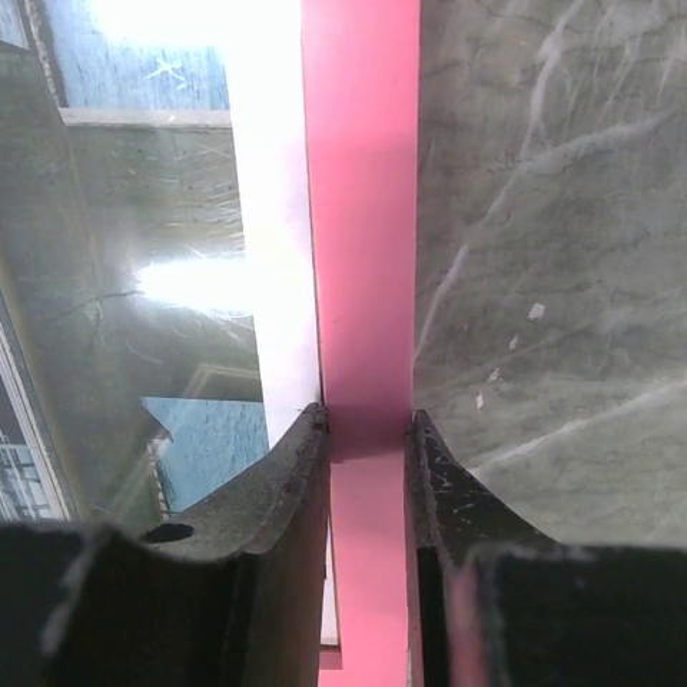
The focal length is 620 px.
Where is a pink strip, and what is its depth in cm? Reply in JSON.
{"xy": [361, 35], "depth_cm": 10.3}
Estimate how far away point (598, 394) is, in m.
0.16
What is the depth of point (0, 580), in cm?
3.3
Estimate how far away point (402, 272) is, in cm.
12.3
